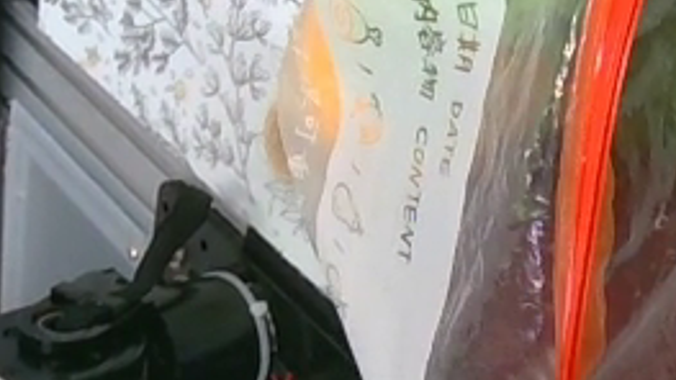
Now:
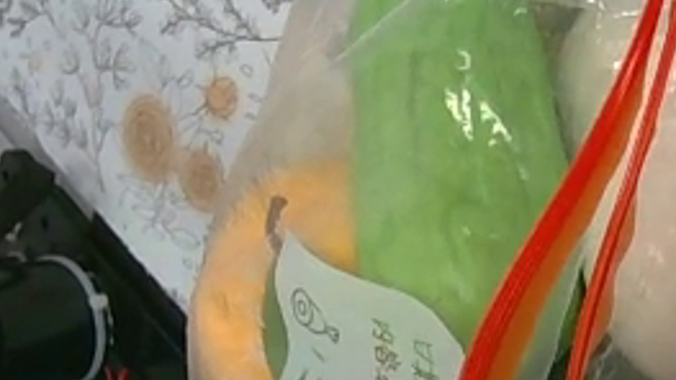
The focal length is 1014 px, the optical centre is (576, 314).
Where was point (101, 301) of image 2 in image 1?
[261, 308]
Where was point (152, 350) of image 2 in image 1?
[314, 353]
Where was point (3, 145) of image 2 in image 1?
[160, 178]
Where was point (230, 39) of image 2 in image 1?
hidden
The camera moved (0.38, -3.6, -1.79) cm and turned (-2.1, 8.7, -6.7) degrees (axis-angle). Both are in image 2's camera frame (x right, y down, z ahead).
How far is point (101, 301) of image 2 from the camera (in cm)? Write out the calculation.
Same point in image 1: (261, 308)
Lens distortion: small
Without the rotation = (261, 308) rotated by (2.1, -8.7, 6.7) degrees = (87, 221)
Shift in y = 221 - 301 = -80 px
Pixels from centre = 221 - 314 = -93 px
Depth = (focal length * move down - pixels from centre * move ahead) / shift = (1014 * (-3.6) - (-93) * (-1.79)) / (-80) = (-3650.4 - 166.47) / (-80) = -3816.87 / (-80) = 47.7 cm
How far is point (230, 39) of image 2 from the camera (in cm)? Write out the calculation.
Same point in image 1: hidden, so can't triangulate
Depth by eye ≈ 41.9 cm
